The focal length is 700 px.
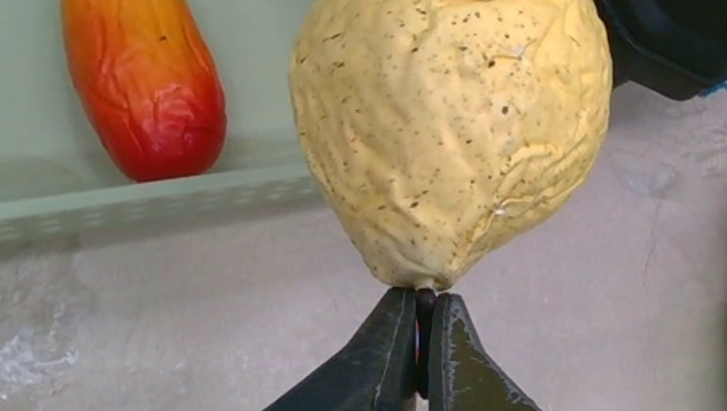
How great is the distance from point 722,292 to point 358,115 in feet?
1.22

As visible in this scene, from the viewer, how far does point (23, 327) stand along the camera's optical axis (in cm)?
30.0

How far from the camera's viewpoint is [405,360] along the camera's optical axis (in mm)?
108

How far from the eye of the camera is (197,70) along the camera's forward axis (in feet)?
0.97

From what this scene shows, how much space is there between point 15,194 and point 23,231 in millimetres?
46

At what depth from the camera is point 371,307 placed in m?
0.34

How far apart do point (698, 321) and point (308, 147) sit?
347 millimetres

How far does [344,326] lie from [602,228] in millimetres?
168

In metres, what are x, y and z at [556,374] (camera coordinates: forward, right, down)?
(0.368, 0.105, 0.092)

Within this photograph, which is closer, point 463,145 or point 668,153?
point 463,145

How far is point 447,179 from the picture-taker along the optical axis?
0.13 metres

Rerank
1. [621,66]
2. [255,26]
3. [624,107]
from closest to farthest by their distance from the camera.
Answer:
[621,66] < [255,26] < [624,107]

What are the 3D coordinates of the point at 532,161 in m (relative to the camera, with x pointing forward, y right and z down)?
(0.135, 0.034, -0.009)

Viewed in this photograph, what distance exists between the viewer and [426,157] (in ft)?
0.43

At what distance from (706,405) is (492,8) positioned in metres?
0.35

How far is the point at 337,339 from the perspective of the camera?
0.34 m

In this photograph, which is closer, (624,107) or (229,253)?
(229,253)

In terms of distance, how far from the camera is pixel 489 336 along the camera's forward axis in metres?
0.36

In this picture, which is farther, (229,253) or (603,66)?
(229,253)

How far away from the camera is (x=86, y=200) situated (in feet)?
0.78

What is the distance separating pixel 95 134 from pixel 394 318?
0.696 feet

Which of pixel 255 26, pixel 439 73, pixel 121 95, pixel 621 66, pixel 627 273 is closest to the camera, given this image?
pixel 439 73

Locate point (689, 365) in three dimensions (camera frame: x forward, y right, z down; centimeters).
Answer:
(39.7, 19.6, 9.6)
